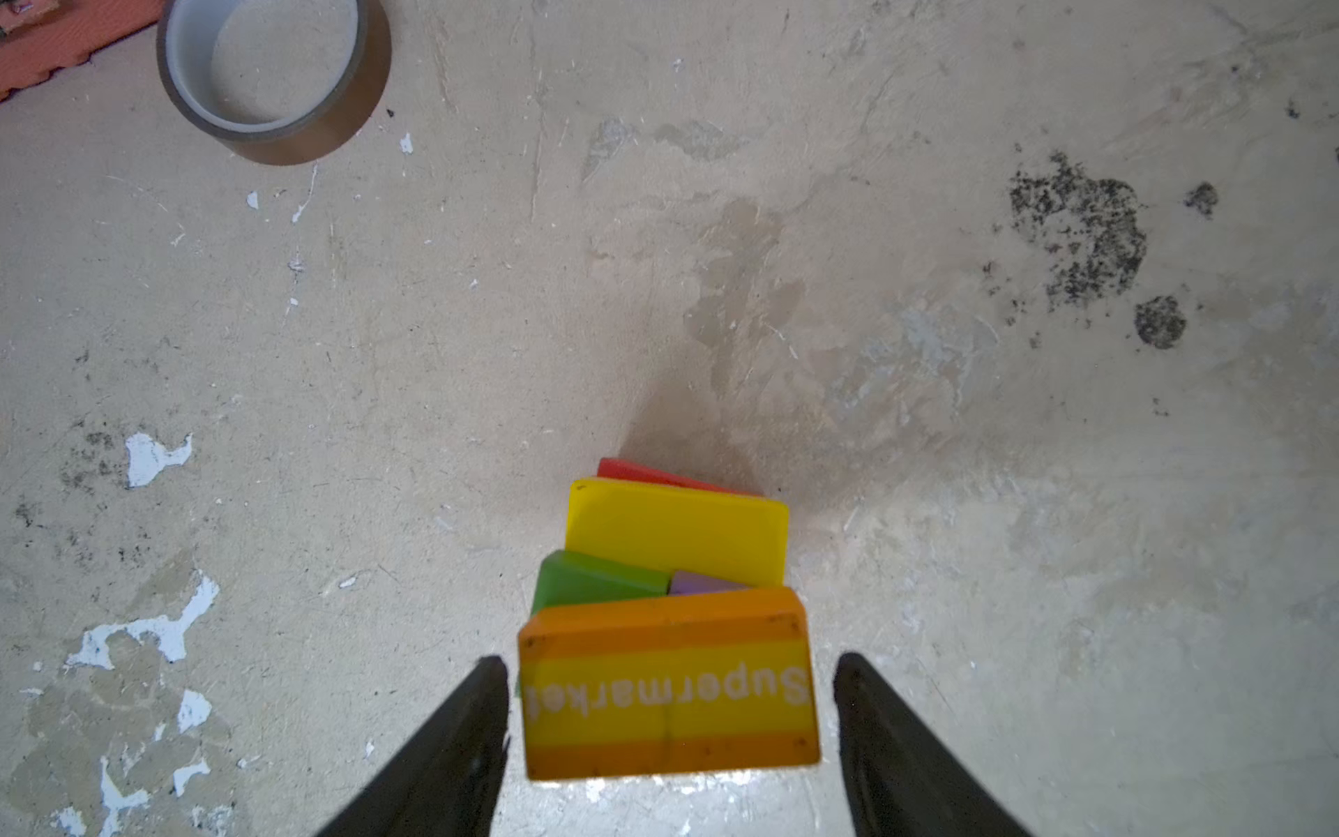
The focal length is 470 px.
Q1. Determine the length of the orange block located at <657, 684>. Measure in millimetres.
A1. 54 millimetres

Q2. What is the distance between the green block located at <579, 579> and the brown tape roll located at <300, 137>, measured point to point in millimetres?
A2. 211 millimetres

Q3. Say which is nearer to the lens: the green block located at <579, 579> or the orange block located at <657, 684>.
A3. the orange block

